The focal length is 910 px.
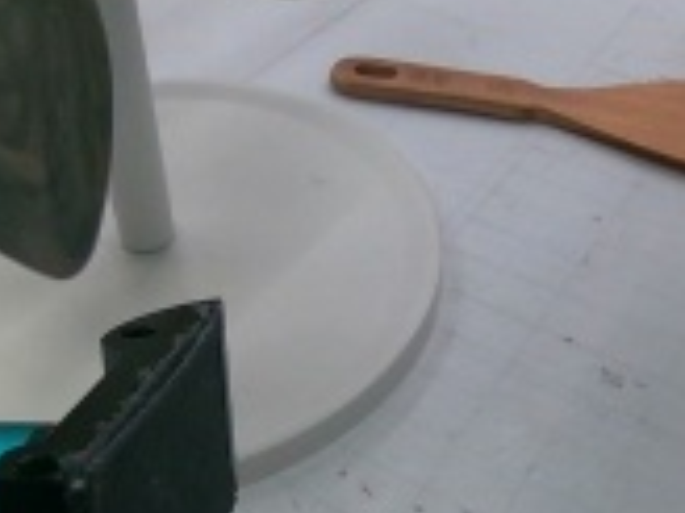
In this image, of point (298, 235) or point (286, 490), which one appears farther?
point (298, 235)

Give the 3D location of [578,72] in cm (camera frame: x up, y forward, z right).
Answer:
(8.8, 43.3, 11.4)

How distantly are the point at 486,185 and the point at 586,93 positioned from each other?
0.260 feet

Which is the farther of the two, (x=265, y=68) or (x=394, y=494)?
(x=265, y=68)

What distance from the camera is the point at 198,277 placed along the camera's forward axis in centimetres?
31.5

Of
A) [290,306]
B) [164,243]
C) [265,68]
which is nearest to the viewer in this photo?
[290,306]

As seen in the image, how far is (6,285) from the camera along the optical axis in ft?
1.028

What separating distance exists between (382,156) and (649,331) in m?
0.126

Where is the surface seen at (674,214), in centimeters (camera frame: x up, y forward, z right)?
(1.7, 35.5, 13.4)

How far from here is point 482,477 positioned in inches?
10.40

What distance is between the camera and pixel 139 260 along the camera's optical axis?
0.322 metres

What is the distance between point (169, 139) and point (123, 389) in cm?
30.3

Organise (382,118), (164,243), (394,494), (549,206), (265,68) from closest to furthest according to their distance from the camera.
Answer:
(394,494)
(164,243)
(549,206)
(382,118)
(265,68)

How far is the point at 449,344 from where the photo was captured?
0.304m

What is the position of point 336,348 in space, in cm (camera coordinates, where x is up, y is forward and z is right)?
(-3.0, 29.1, -0.1)

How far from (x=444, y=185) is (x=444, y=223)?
0.078 feet

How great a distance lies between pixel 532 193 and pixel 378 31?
0.463 ft

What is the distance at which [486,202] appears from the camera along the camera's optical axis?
0.360m

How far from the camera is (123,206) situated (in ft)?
1.028

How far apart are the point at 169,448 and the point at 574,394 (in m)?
0.224

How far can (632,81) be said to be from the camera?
42.9 centimetres

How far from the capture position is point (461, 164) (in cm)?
37.9

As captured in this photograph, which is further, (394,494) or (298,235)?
(298,235)
